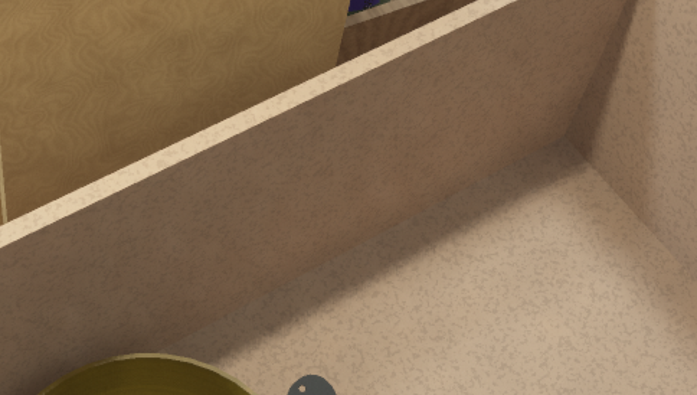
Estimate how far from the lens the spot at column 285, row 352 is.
I'd estimate 97.6 cm.
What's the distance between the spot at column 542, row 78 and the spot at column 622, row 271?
Straight line: 15.7 cm.
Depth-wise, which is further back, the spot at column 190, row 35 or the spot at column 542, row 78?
the spot at column 542, row 78
